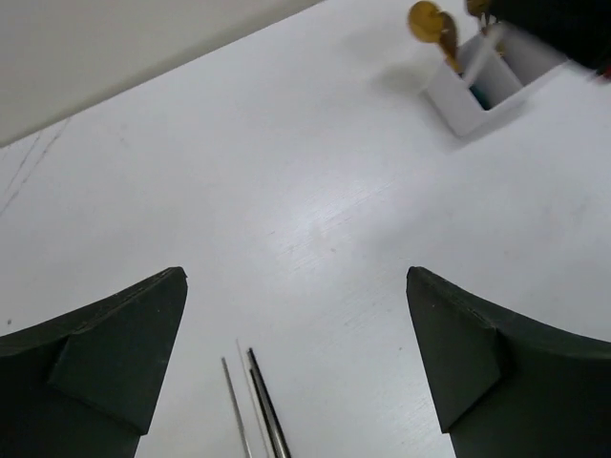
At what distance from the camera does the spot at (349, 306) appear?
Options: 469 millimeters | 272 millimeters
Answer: 469 millimeters
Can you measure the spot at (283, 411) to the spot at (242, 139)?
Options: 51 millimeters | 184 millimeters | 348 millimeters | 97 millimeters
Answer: 348 millimeters
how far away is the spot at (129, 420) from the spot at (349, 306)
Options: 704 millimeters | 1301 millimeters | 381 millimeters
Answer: 381 millimeters
